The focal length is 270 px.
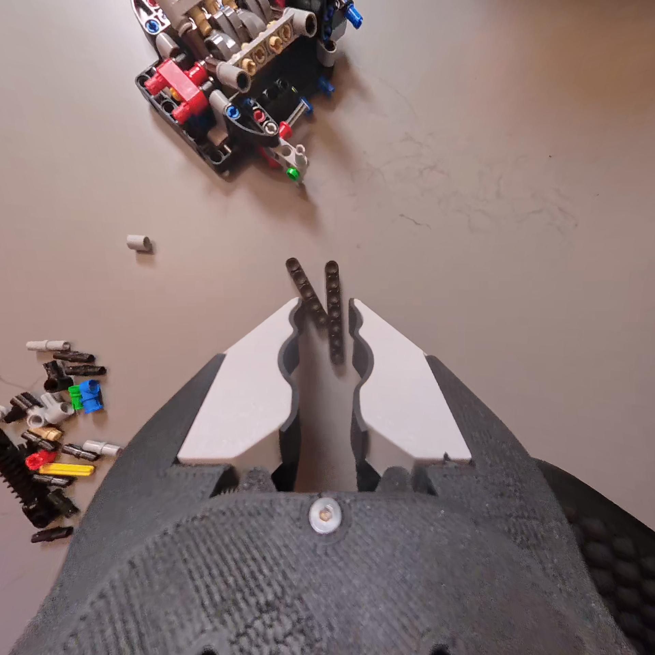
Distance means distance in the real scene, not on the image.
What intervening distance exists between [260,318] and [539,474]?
131 mm

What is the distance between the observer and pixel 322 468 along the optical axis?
158 millimetres

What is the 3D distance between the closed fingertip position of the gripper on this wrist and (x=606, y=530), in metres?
0.205

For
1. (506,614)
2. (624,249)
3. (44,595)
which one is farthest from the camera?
(624,249)

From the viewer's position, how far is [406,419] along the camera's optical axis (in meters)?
0.073

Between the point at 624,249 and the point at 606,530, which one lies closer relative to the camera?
the point at 606,530

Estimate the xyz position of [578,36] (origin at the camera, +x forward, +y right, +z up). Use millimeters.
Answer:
(171, 156, 181)

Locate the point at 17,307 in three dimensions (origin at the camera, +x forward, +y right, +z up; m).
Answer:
(0.140, -0.157, 0.010)

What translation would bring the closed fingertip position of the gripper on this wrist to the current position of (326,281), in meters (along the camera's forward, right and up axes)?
(0.000, -0.001, 0.011)

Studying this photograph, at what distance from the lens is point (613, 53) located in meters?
0.173

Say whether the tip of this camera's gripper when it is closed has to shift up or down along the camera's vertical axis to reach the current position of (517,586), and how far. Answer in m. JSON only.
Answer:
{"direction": "down", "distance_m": 0.054}

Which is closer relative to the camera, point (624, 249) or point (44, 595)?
point (44, 595)

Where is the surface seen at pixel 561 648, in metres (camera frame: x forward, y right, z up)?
(0.037, 0.031, -0.043)

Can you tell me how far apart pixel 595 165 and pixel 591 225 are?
3.8cm

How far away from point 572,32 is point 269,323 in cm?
25.9

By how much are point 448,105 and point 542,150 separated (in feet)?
0.215

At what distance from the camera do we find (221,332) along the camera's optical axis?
0.497 feet

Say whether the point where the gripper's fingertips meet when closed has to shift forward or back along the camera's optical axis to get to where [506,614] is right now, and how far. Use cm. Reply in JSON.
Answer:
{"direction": "back", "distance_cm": 11.3}

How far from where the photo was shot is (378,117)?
15.9 centimetres

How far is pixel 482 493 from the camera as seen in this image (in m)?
0.057

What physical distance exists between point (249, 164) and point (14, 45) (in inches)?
4.93

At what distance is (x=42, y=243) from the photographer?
5.54 inches

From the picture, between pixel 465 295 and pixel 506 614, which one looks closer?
pixel 506 614

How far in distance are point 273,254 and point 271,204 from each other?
0.028 meters

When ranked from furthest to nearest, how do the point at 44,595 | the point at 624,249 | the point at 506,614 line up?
the point at 624,249
the point at 44,595
the point at 506,614

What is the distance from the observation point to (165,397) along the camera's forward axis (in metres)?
0.149

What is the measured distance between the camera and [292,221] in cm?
15.5
